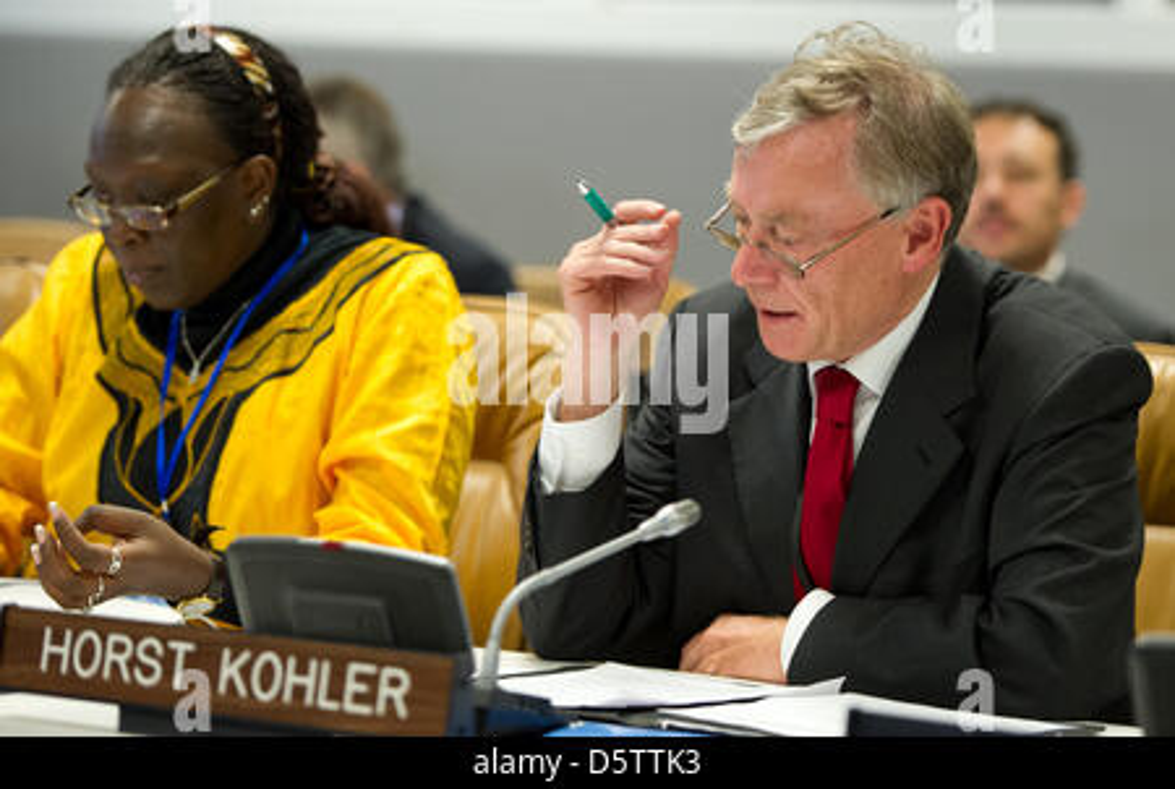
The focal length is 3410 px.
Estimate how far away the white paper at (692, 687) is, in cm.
352.1
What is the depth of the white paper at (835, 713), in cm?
323.8
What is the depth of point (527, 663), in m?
3.906
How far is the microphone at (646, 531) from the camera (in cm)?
297.9
